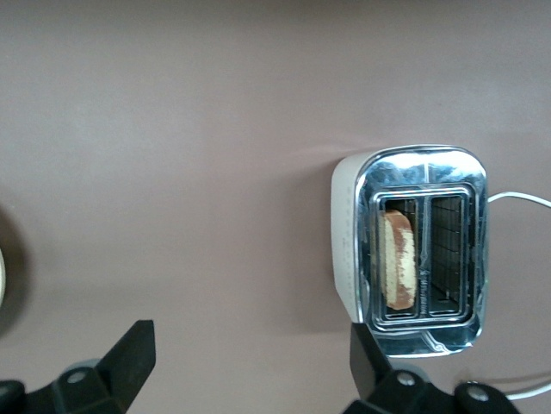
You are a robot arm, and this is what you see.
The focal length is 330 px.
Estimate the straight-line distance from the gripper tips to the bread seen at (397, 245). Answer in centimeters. 22.8 centimeters
